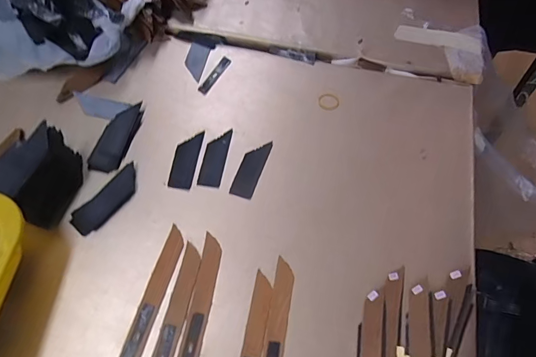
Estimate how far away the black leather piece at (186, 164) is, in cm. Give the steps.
Edges: (201, 131), (186, 190)
Actual size ~ 6.1 cm
Apparent size = sqrt((201 - 186)**2 + (190 - 131)**2) = 61 px
Focal length ~ 370 px
Depth = focal length * actual size / apparent size = 370 * 6.1 / 61 = 37.0 cm
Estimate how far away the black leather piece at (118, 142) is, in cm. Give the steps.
Edges: (139, 102), (101, 172)
Actual size ~ 8.1 cm
Apparent size = sqrt((139 - 101)**2 + (172 - 102)**2) = 80 px
Depth = focal length * actual size / apparent size = 370 * 8.1 / 80 = 37.5 cm
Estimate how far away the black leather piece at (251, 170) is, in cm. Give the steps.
Edges: (269, 142), (245, 199)
Actual size ~ 6.2 cm
Apparent size = sqrt((269 - 245)**2 + (199 - 142)**2) = 62 px
Depth = focal length * actual size / apparent size = 370 * 6.2 / 62 = 37.0 cm
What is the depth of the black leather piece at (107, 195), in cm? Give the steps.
Edges: (73, 227), (136, 170)
Actual size ~ 8.0 cm
Apparent size = sqrt((136 - 73)**2 + (227 - 170)**2) = 85 px
Depth = focal length * actual size / apparent size = 370 * 8.0 / 85 = 34.8 cm
